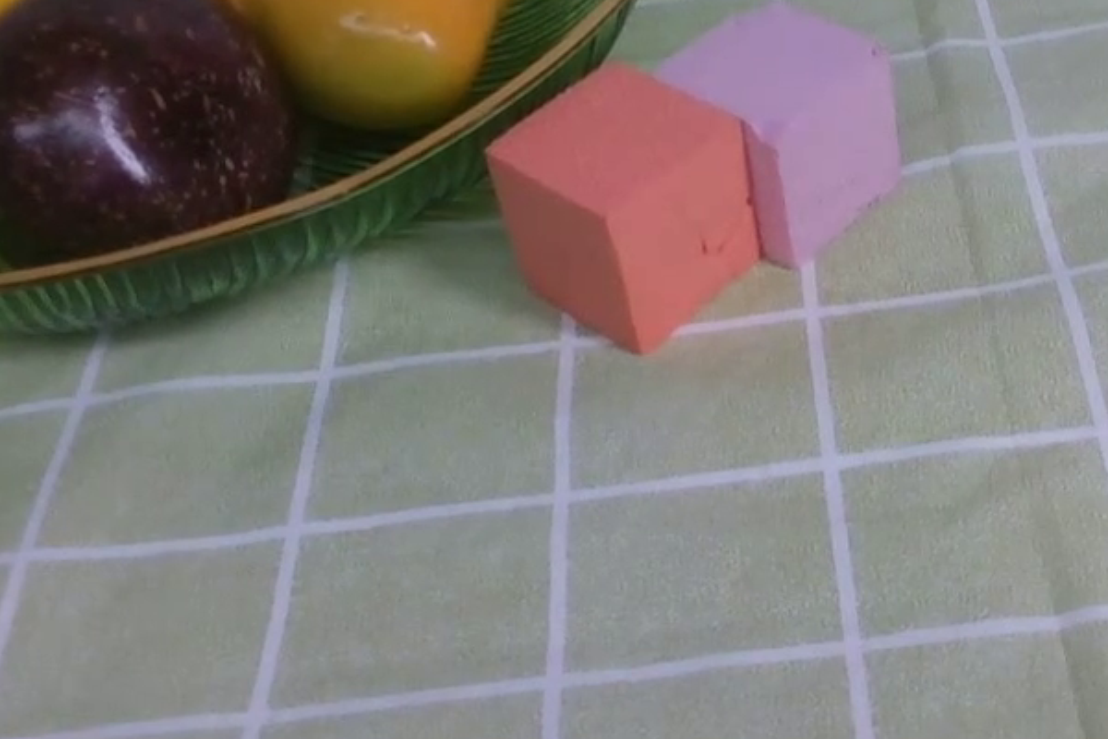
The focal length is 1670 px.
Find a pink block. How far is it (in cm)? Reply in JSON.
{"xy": [785, 69], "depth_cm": 31.8}
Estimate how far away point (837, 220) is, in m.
0.329
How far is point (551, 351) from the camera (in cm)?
31.8
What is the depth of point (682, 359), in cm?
31.2
